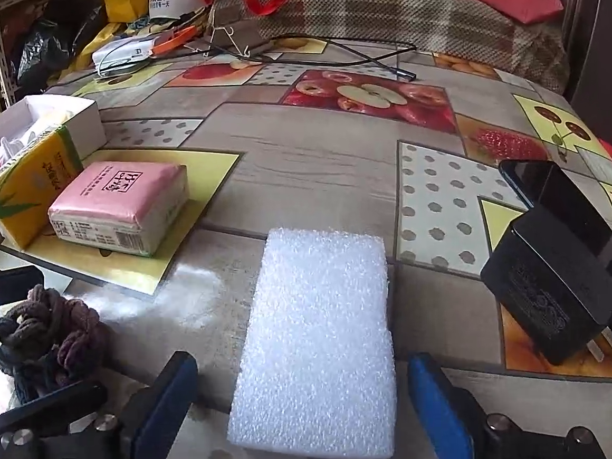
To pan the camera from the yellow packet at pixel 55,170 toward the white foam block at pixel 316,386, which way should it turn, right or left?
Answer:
right
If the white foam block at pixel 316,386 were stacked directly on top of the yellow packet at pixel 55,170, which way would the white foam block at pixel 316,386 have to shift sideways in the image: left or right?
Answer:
left
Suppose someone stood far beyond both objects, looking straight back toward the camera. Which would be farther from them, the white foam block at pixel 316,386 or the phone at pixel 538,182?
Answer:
the white foam block
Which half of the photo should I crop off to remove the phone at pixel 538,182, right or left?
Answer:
right
